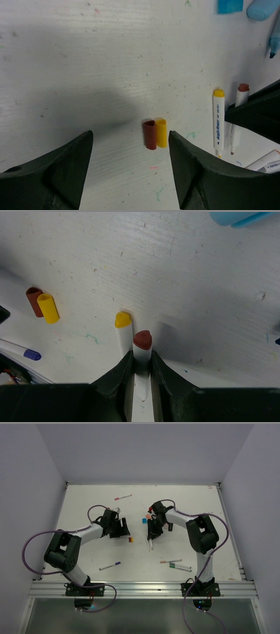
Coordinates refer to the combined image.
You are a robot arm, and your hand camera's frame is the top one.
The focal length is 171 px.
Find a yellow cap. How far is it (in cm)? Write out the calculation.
Position in the image: (161, 132)
Opposite edges: (160, 119), (161, 147)
Size in the image = √((161 − 160)² + (147 − 119)²) = 28 px
Real size ≈ 3.2 cm
Distance from the camera = focal length × real size / size in the image = 171 × 3.2 / 28 = 19.5 cm
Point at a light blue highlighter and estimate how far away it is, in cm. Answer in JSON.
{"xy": [262, 10], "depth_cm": 17.9}
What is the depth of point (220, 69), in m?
0.20
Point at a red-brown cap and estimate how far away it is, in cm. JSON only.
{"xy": [150, 135], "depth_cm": 17.5}
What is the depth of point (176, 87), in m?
0.18
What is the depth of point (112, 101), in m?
0.15
